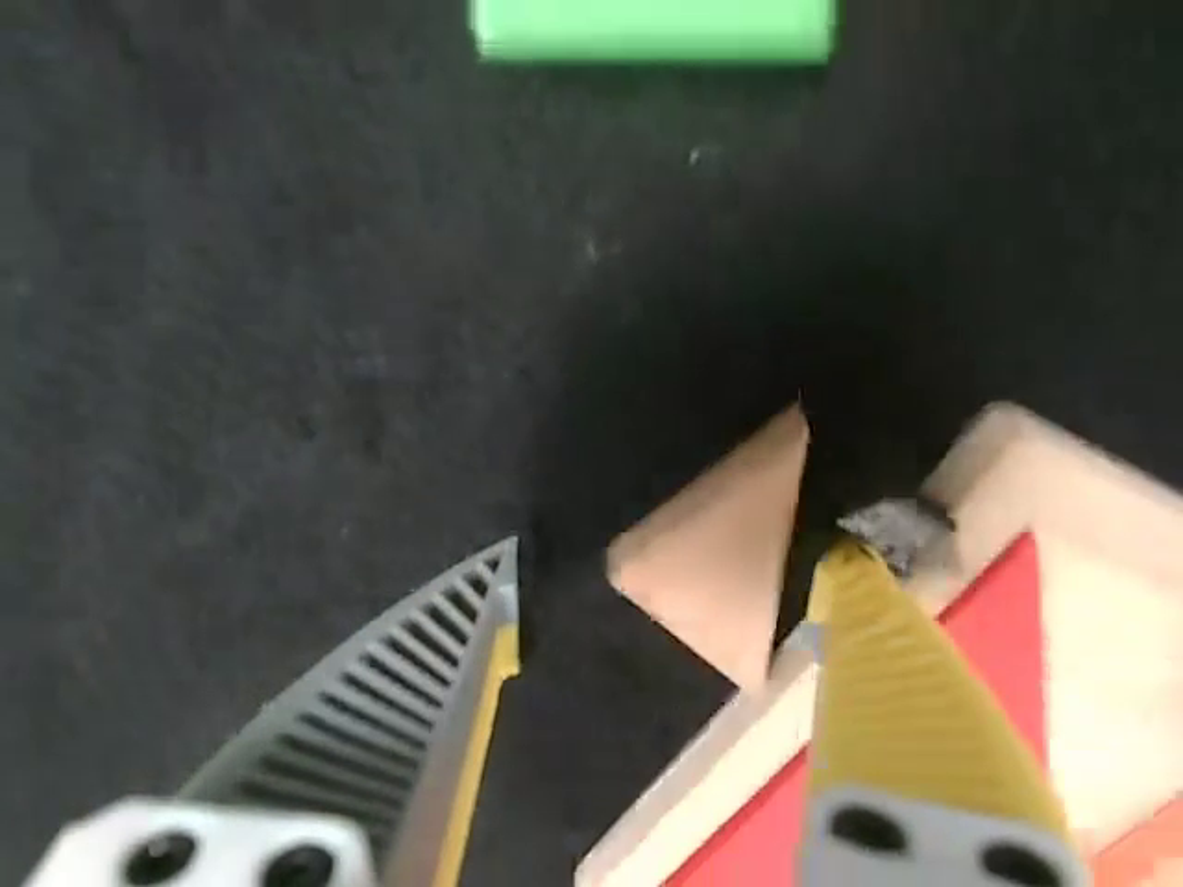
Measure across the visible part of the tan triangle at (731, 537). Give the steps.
Real span ≈ 2.0 cm
Edges: (639, 521), (788, 548)
Apparent span = √((788 - 639)² + (548 - 521)²) = 151 px
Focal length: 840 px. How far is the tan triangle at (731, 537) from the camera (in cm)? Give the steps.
Distance from the camera = focal length × real span / apparent span = 840 × 2.0 / 151 = 11.1 cm
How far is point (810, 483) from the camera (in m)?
0.113
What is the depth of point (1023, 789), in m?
0.078
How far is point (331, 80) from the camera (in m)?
0.087
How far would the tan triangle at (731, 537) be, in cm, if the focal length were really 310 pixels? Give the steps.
Distance from the camera = focal length × real span / apparent span = 310 × 2.0 / 151 = 4.1 cm
